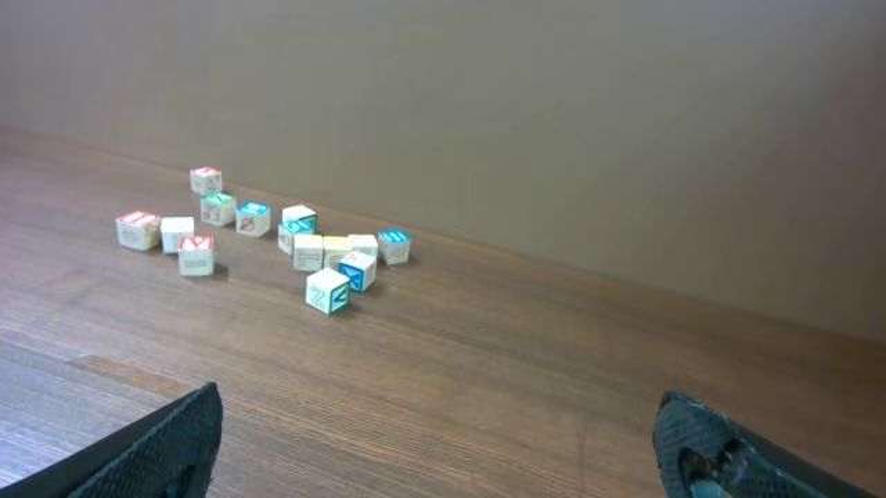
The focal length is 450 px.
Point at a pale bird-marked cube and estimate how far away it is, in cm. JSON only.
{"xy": [136, 223], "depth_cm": 46.7}
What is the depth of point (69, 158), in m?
0.666
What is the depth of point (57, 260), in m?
0.432
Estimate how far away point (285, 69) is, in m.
0.605
